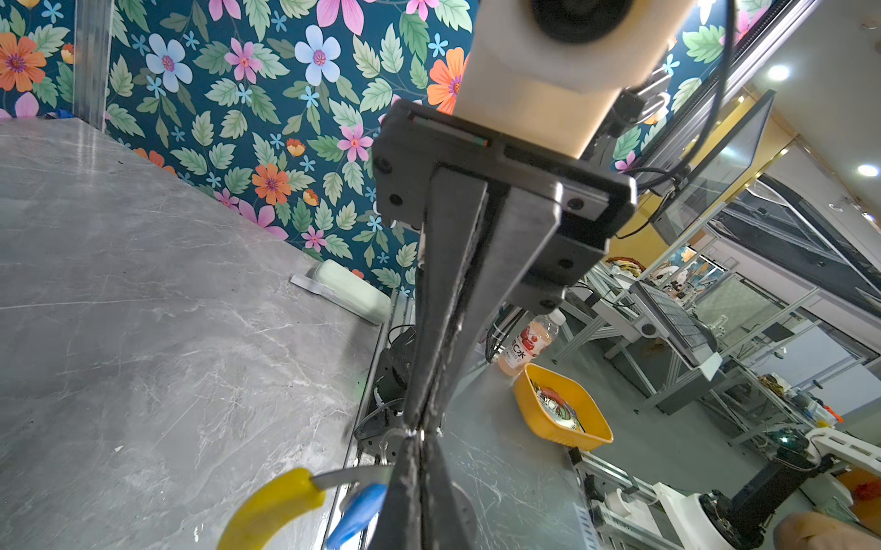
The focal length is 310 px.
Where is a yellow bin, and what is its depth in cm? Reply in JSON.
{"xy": [549, 430], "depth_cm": 66.7}
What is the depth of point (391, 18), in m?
0.543
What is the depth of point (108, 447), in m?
0.304
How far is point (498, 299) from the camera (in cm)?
10.9
